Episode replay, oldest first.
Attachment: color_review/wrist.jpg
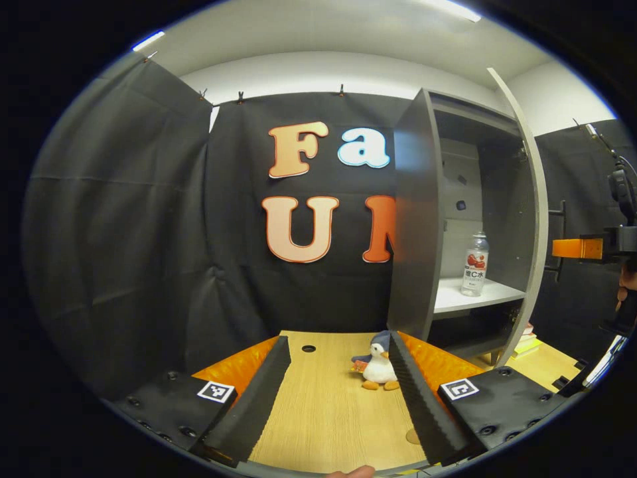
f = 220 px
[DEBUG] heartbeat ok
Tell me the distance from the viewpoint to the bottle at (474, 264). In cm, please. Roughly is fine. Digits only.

45

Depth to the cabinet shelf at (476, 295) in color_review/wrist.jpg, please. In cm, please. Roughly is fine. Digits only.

44

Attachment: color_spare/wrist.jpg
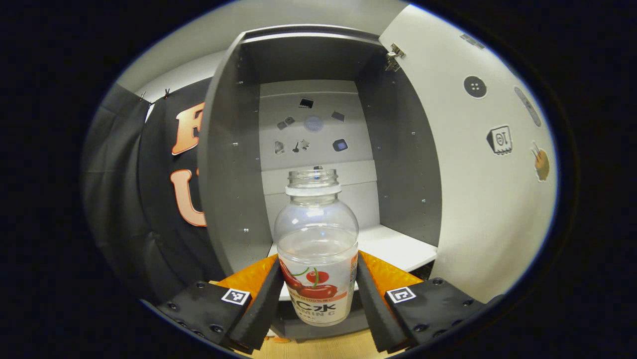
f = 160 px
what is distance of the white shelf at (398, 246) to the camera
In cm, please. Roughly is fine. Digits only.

30

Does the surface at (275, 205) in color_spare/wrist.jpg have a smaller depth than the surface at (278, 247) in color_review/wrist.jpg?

yes

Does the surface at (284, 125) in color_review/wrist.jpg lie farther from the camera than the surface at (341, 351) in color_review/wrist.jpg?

yes

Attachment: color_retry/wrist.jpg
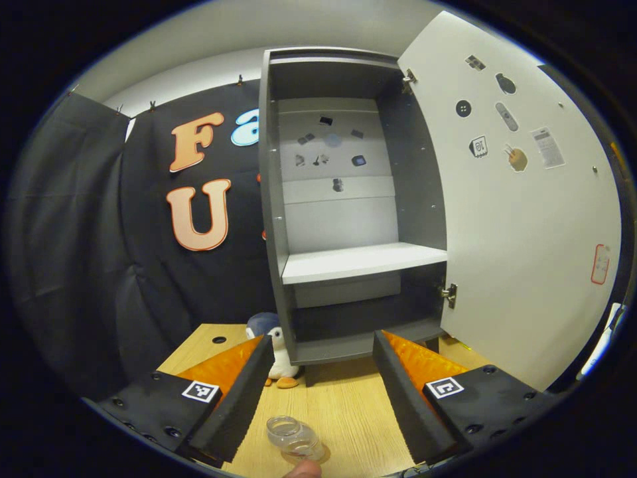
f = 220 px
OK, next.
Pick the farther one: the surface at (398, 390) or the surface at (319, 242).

surface at (319, 242)

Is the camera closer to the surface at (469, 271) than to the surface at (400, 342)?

no

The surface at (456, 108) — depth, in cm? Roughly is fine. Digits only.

27

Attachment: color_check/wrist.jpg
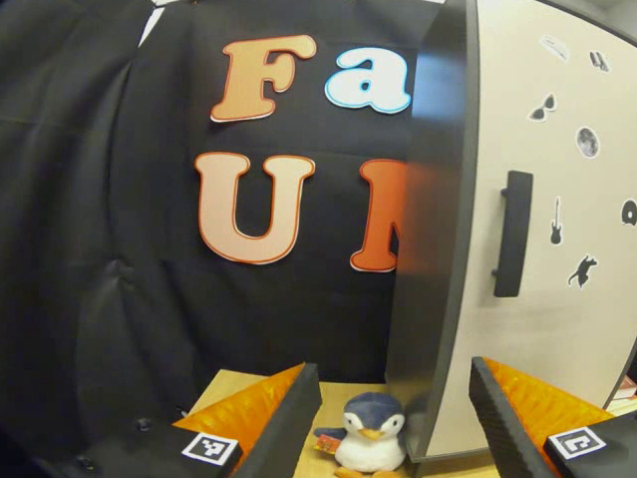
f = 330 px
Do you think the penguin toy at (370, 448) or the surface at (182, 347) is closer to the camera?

penguin toy at (370, 448)

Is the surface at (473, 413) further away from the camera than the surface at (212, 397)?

no

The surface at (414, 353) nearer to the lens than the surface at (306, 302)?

yes

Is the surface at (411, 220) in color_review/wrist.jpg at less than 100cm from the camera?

yes

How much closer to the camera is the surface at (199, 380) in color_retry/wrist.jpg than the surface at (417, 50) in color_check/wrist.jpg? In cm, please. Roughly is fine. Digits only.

70

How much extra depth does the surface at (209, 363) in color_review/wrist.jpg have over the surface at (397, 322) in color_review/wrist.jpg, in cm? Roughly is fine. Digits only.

11

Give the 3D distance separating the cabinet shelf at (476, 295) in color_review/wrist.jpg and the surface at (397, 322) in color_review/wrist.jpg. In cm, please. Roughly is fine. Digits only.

28

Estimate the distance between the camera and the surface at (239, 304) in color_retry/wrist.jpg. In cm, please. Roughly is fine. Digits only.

83

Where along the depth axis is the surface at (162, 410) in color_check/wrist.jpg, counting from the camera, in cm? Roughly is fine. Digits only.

84

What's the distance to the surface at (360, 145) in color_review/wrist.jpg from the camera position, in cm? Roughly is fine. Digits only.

88

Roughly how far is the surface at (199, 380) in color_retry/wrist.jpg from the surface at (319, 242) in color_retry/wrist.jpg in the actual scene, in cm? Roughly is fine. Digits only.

59

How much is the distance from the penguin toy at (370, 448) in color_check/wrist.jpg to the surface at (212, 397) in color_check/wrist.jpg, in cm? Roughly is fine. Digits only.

45

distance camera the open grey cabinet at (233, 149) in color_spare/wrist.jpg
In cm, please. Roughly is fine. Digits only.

24

